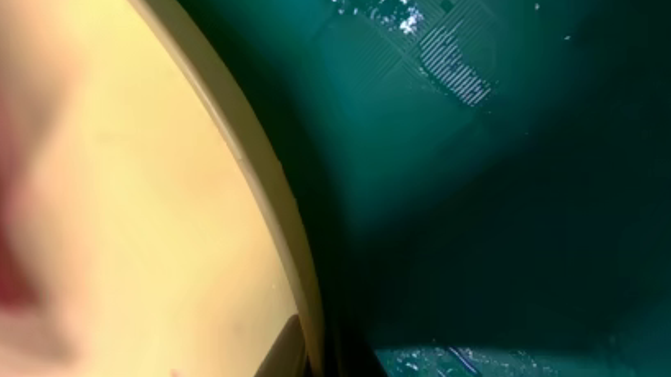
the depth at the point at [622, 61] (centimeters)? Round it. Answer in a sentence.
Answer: The range from the camera to the point at [622, 61] is 7 centimeters.
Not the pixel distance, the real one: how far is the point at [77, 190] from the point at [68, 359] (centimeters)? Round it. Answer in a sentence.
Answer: In the real scene, the point at [77, 190] and the point at [68, 359] are separated by 5 centimeters, point to point.
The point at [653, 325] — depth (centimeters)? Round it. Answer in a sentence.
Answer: Measured from the camera, the point at [653, 325] is 8 centimeters away.
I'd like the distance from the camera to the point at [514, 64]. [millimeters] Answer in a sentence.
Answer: The z-distance from the camera to the point at [514, 64] is 75 millimeters.
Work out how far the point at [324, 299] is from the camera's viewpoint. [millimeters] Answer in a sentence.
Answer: The camera is separated from the point at [324, 299] by 100 millimeters.
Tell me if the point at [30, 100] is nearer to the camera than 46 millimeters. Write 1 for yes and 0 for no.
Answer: 0
